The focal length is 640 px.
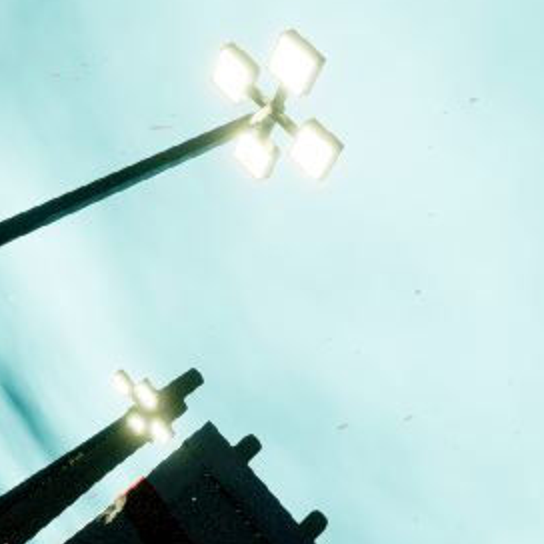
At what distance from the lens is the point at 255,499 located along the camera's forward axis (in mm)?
17478

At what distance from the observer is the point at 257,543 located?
56.1 ft

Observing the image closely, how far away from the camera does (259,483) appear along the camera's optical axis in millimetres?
17764

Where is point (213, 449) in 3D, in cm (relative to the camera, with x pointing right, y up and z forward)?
(-175, -494, 1786)

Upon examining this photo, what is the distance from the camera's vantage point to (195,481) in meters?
17.3

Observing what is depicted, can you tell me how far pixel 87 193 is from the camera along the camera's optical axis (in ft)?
24.6

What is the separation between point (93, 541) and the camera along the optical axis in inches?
611

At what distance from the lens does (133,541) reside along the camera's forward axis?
16.0 meters

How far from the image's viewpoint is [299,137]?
9.45m

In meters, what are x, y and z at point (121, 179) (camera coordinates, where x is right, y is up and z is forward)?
(-1.90, 1.15, 7.80)

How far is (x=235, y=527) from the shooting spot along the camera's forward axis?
1713cm
